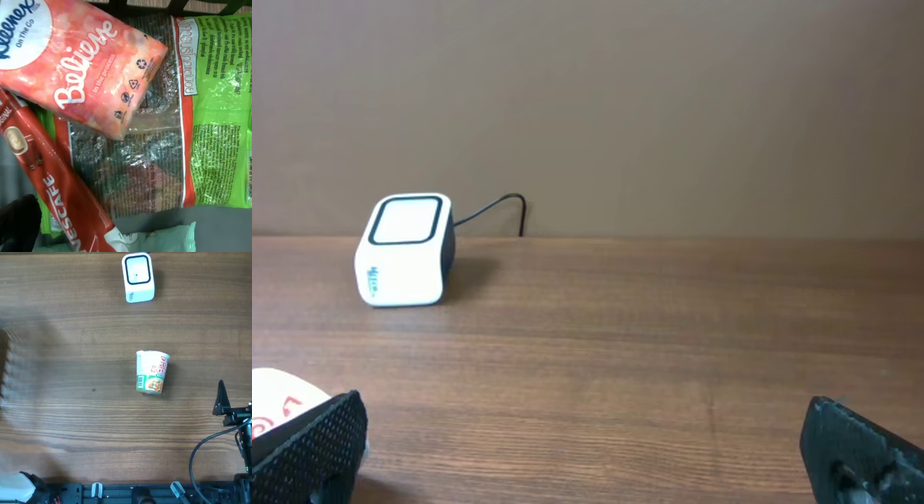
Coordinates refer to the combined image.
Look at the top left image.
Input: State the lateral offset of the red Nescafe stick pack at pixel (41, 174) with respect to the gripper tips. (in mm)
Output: left by 60
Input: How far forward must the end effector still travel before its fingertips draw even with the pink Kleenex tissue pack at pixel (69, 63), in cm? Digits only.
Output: 2.5
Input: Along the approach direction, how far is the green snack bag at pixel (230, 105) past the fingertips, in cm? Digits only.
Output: 6.9
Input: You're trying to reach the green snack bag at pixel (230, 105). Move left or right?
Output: right
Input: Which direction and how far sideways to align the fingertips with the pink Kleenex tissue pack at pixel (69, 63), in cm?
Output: left by 3.4
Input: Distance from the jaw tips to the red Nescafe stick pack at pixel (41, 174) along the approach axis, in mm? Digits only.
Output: 27
